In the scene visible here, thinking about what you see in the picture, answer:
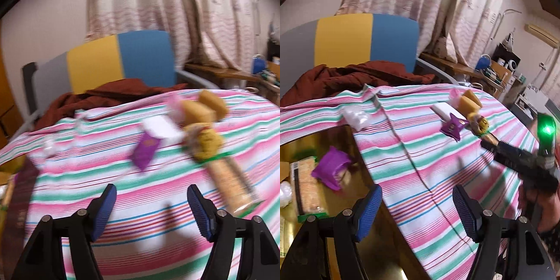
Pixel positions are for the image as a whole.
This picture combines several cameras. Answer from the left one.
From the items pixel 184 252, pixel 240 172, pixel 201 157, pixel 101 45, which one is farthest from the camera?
pixel 101 45

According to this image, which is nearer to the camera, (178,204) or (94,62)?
(178,204)

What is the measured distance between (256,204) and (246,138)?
0.555 ft

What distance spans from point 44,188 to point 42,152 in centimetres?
15.4

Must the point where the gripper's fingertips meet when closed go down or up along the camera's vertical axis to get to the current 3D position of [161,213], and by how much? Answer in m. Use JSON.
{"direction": "down", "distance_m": 0.043}

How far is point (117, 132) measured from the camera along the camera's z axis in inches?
11.89

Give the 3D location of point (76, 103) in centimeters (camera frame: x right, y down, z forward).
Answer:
(-26.6, -15.7, 49.7)

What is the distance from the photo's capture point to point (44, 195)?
178 mm

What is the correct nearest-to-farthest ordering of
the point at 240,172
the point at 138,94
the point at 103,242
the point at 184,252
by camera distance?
the point at 184,252
the point at 103,242
the point at 240,172
the point at 138,94

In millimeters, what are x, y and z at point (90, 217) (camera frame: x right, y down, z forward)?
(-32, 48, 69)

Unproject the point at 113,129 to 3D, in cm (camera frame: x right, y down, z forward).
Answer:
(-6.4, -2.5, 31.3)

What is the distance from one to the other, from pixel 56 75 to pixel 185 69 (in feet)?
3.48

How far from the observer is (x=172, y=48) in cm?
87.1

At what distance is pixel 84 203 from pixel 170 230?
0.12 metres

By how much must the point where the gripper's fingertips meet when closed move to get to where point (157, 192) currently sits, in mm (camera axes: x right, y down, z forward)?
(11, 24, 43)

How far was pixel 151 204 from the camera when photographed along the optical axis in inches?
6.13

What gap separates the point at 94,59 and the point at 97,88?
415 mm

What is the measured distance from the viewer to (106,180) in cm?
19.7

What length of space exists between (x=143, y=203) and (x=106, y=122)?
0.24 metres

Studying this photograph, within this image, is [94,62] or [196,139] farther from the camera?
[94,62]

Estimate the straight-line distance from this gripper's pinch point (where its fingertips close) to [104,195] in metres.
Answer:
0.05

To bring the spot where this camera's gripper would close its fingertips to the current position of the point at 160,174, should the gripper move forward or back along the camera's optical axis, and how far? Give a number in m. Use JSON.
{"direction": "forward", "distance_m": 0.067}

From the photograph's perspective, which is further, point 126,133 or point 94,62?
point 94,62

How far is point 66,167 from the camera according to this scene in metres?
0.23

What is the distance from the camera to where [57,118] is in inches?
19.36

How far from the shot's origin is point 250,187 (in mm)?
120

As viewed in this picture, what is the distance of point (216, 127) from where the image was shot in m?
0.26
